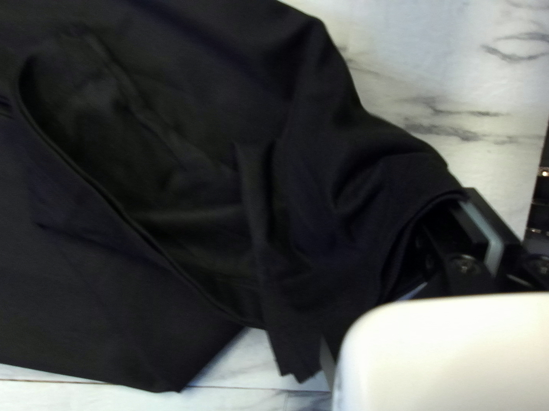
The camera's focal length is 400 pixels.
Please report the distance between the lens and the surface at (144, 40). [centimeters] Approximately 21.5 centimeters.
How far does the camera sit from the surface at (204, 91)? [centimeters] Approximately 22.4 centimeters.
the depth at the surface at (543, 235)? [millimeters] Approximately 283 millimeters.
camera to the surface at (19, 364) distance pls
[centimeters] Approximately 22.1 centimeters.
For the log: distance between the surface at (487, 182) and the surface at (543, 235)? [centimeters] Approximately 6.3 centimeters.
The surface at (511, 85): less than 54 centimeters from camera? Yes.
